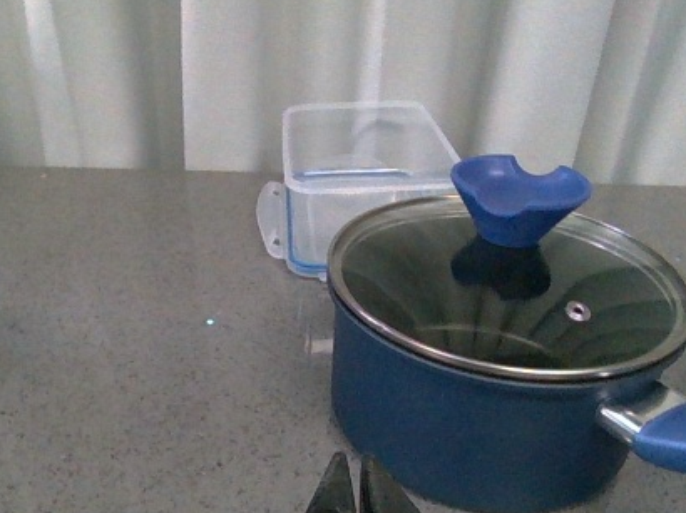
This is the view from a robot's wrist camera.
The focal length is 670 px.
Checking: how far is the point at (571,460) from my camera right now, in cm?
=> 28.8
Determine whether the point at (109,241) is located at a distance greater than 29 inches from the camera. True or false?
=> false
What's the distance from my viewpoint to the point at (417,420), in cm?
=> 28.9
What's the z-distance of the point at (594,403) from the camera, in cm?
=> 27.0
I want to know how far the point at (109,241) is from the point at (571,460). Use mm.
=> 400
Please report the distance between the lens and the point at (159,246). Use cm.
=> 53.9
